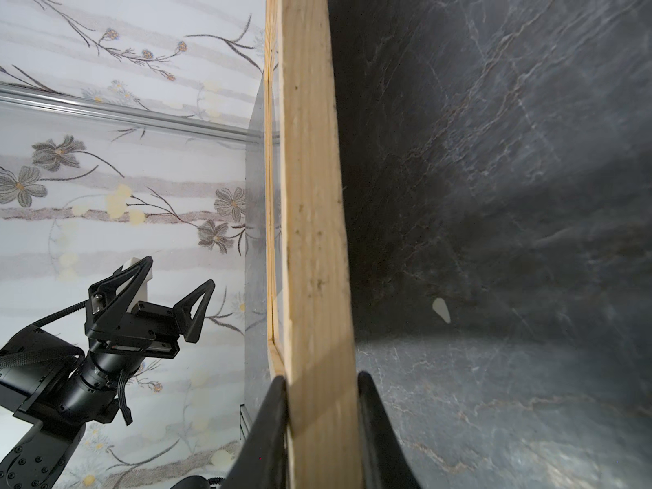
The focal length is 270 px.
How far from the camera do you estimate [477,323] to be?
0.122 m

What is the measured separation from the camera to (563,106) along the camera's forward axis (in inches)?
3.68

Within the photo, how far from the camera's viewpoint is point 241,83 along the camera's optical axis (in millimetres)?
671

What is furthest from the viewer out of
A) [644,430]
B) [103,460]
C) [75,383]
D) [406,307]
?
[103,460]

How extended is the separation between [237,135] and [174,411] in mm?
721

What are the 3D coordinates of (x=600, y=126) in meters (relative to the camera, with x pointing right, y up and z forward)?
(0.085, 0.034, 0.085)

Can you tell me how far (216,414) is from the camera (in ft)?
2.370

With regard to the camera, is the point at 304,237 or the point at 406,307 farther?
the point at 406,307

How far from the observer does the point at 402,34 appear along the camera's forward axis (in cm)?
16.9

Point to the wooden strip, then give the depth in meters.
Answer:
(316, 211), 0.086 meters

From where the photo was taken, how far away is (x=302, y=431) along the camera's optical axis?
2.93 inches

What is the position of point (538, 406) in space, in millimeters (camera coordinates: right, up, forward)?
(75, -53, 100)

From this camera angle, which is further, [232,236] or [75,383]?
[232,236]

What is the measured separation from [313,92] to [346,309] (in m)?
0.068

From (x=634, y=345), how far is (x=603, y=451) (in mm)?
32

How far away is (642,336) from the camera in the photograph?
77mm

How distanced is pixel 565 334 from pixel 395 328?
0.089m

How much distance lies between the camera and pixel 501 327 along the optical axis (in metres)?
0.113
